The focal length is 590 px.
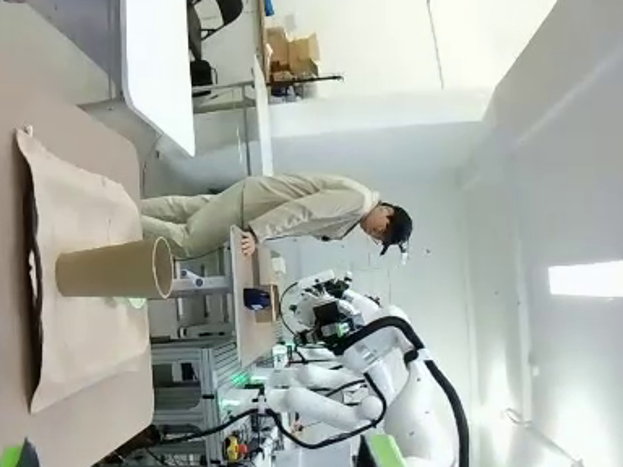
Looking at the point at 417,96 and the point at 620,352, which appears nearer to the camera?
the point at 620,352

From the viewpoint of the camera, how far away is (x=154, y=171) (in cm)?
402.9

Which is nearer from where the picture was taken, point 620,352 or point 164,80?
point 164,80

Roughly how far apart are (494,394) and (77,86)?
3768 millimetres

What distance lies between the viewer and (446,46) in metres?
4.384

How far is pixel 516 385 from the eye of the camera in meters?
3.990

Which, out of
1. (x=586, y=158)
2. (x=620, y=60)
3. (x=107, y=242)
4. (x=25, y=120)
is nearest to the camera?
(x=25, y=120)

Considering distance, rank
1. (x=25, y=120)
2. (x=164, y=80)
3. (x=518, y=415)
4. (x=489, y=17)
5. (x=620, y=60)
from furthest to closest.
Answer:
(x=489, y=17) > (x=518, y=415) > (x=620, y=60) > (x=164, y=80) > (x=25, y=120)

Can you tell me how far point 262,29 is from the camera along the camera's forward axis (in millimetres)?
4323

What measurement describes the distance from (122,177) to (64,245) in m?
0.318

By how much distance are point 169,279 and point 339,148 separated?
3775 millimetres

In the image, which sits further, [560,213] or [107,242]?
[560,213]

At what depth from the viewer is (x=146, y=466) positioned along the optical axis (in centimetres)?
246.6

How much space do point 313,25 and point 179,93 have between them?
3168mm

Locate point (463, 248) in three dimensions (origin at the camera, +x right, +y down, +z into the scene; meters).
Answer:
(1.321, 0.121, 5.012)

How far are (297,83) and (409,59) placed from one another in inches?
35.88

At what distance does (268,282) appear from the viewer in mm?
2859

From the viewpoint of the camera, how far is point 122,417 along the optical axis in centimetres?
99.7

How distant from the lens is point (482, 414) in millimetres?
4743

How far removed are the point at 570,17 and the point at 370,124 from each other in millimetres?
1885

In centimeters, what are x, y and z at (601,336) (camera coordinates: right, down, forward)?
(148.7, 49.3, 273.2)

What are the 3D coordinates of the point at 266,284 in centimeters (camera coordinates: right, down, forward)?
(-21.2, 24.4, 281.0)

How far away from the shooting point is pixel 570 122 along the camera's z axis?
295.4cm
